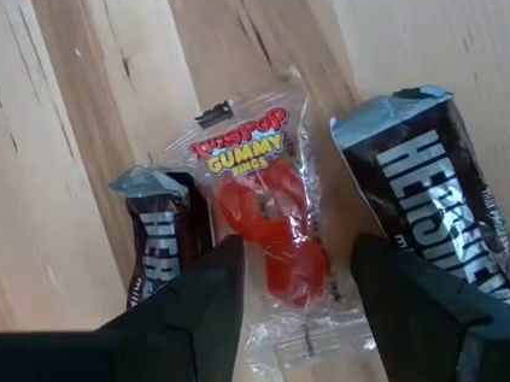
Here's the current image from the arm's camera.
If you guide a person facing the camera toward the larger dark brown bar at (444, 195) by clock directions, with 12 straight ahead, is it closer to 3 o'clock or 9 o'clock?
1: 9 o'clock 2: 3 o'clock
1
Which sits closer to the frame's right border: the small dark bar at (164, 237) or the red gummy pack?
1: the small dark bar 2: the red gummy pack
2
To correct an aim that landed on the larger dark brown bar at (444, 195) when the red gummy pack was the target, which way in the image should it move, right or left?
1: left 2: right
1
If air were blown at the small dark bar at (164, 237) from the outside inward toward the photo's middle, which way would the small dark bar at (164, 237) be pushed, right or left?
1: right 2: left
1
